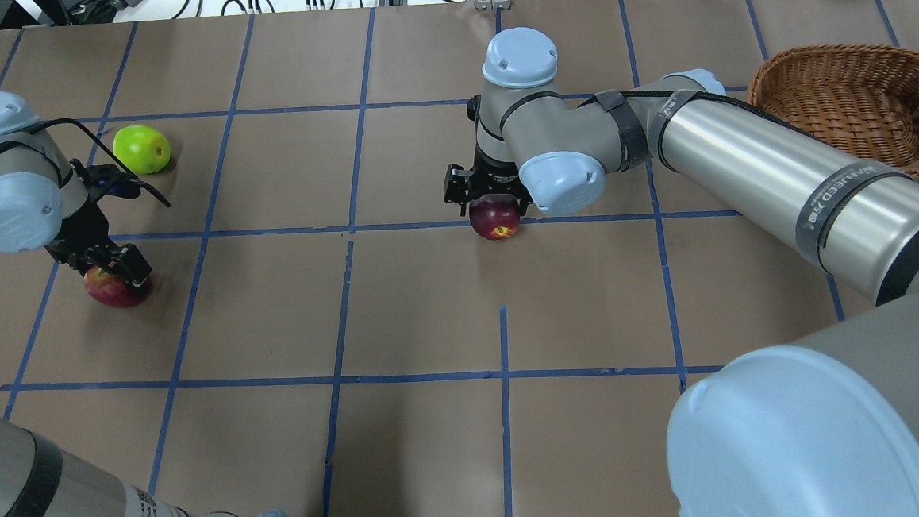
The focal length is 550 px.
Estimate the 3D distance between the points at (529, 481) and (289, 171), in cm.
62.3
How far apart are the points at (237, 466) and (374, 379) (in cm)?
21.2
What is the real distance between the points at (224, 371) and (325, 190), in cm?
31.6
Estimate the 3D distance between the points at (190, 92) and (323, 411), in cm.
65.8
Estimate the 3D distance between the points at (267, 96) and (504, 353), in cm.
63.9
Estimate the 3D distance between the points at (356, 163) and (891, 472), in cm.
86.2
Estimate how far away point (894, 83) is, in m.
0.919
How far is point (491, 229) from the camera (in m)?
0.831
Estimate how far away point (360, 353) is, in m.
0.807
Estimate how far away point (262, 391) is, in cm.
79.7
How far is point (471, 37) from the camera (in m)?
1.046
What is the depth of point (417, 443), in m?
0.752
